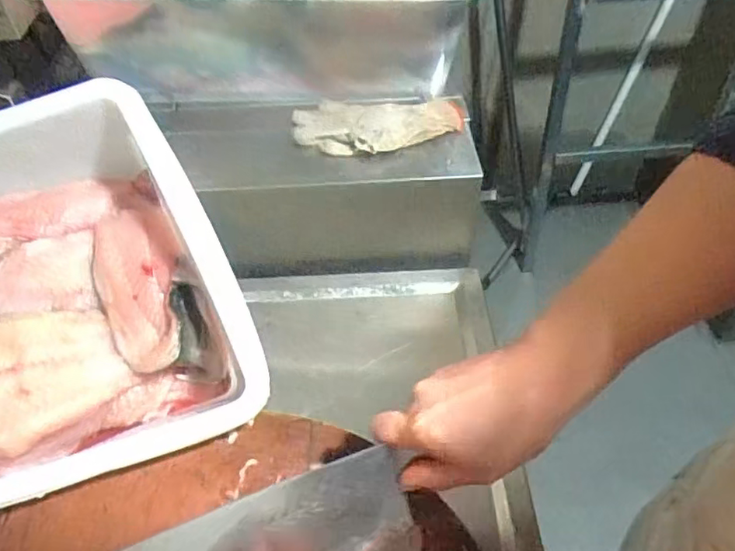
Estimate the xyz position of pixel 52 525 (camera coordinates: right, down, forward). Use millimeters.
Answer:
(-228, 181, 427)

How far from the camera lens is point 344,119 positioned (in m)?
0.676

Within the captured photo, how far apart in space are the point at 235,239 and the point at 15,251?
0.706ft

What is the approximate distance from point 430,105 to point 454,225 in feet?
0.479

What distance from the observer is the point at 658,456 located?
1.229 m

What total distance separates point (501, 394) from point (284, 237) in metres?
0.373

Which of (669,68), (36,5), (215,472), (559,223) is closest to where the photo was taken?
(215,472)

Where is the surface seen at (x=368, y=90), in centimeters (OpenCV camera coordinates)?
(0.1, -23.0, 73.3)

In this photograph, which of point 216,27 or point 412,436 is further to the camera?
point 216,27

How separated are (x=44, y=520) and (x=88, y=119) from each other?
323 millimetres

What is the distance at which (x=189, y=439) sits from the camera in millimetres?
453

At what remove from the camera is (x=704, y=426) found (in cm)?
121.8

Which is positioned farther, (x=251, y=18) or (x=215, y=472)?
(x=251, y=18)

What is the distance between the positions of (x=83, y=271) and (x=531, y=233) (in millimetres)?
1659

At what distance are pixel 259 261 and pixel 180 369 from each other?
190mm

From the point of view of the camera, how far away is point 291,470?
46.0cm

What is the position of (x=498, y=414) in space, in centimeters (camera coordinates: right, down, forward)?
(8.0, 8.5, 36.0)

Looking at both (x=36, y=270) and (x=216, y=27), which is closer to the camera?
(x=36, y=270)

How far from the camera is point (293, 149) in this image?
26.75 inches

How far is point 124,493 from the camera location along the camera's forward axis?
1.449 feet

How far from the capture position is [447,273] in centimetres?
70.2

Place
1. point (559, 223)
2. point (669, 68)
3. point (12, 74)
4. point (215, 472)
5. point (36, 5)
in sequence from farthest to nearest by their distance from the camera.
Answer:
1. point (559, 223)
2. point (669, 68)
3. point (12, 74)
4. point (36, 5)
5. point (215, 472)

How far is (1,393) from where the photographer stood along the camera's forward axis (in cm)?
46.3
